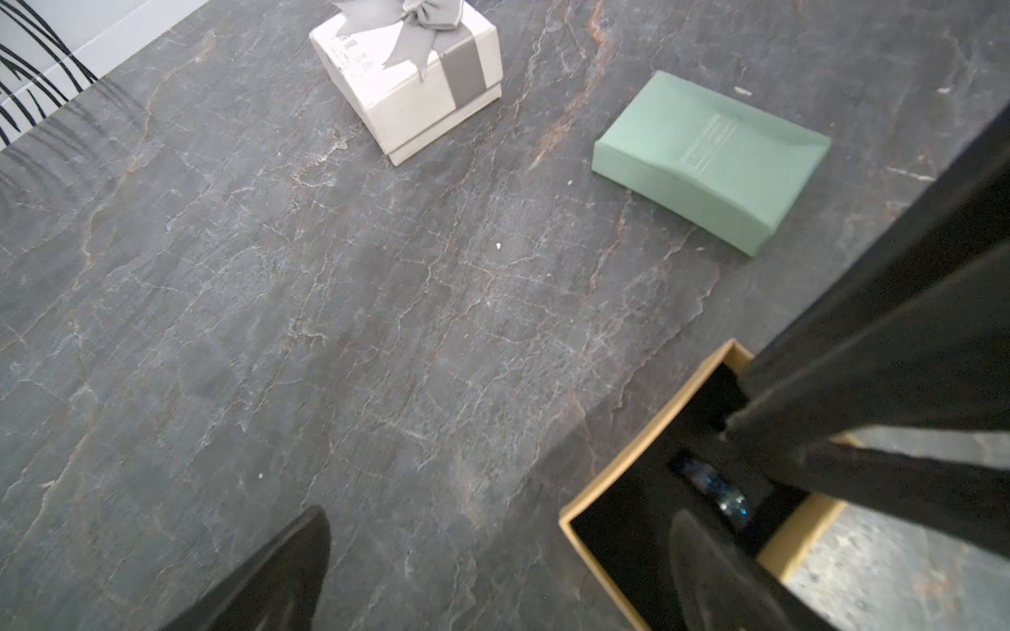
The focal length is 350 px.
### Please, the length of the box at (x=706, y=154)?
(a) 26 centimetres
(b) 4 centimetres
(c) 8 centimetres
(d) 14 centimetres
(c) 8 centimetres

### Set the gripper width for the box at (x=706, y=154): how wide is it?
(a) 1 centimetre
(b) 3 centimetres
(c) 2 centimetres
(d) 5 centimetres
(d) 5 centimetres

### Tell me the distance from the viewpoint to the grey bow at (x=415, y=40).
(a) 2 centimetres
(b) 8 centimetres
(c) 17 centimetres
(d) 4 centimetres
(c) 17 centimetres

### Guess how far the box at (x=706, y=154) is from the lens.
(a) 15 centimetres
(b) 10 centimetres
(a) 15 centimetres

